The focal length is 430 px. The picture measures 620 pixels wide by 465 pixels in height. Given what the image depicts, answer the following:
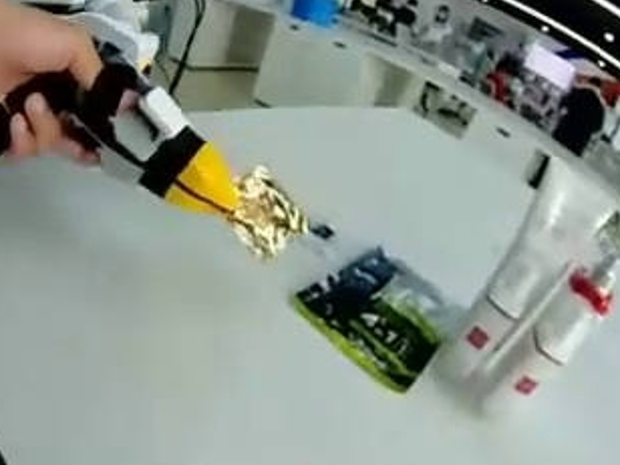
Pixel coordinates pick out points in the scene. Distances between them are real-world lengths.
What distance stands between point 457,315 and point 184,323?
26.5 centimetres

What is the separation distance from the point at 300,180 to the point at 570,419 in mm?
410

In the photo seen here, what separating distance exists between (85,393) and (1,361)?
5.9cm

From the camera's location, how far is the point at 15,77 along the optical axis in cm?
19.5

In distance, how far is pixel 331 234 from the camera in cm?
44.0

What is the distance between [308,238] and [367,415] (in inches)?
7.75

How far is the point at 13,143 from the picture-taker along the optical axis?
0.210 meters

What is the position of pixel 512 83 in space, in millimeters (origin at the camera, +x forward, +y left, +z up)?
(4269, -2324, 1744)

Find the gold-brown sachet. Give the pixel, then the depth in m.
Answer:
(262, 210), 0.290 m

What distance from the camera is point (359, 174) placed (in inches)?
24.15

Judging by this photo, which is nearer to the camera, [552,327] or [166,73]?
[552,327]

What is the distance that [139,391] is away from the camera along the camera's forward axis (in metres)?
0.219

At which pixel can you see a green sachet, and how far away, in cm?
(377,313), 35.2 cm

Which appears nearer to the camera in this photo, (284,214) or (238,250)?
(284,214)

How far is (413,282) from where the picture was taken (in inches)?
16.45

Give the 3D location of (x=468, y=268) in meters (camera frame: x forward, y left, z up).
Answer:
(0.494, -0.193, -0.039)

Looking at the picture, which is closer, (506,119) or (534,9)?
(506,119)

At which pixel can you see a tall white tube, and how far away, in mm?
(524, 286), 273 mm

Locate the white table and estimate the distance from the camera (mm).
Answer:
(206, 403), 230 mm

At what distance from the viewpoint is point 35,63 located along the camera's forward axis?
190mm

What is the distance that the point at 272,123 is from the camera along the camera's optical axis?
2.211ft
